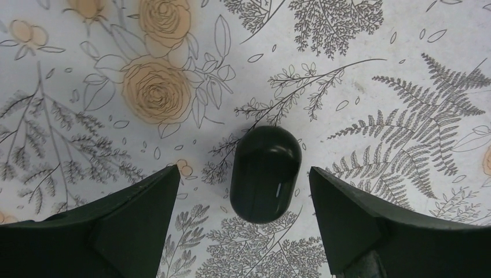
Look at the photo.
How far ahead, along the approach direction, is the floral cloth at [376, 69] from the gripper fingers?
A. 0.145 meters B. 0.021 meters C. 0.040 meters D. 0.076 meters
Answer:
C. 0.040 meters
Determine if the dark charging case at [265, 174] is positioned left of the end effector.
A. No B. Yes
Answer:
A. No
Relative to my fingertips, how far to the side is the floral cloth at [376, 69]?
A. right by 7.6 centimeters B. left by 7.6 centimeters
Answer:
A. right by 7.6 centimeters
